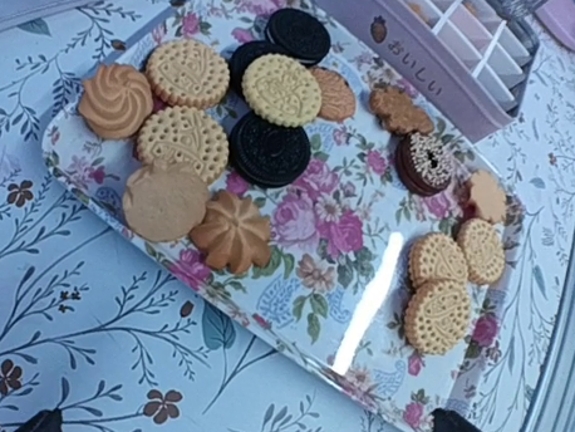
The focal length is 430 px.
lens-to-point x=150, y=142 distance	20.5 centimeters
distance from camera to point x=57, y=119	18.4 centimeters
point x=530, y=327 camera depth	31.1 centimeters
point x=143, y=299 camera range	19.6 centimeters
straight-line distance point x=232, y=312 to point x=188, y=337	2.7 centimeters
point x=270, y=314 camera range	21.8 centimeters
